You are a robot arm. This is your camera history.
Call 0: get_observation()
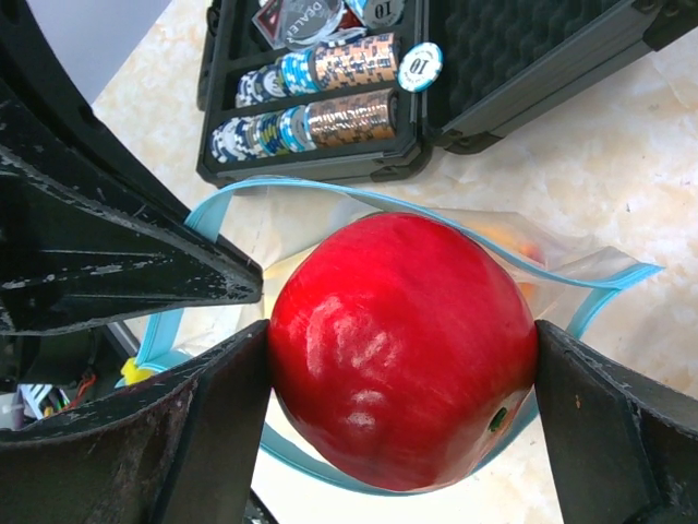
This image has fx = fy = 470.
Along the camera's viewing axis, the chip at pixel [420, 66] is 0.361 m out.
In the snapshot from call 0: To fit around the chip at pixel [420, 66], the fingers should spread 0.040 m.
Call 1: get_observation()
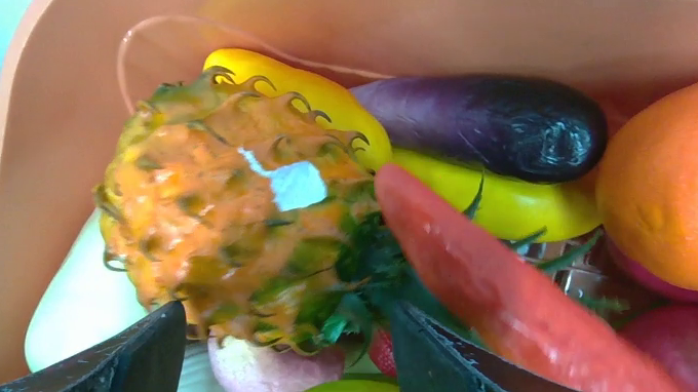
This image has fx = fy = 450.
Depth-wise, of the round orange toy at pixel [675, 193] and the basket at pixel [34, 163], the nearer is the round orange toy.
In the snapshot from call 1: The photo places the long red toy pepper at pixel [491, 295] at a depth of 0.122 m.
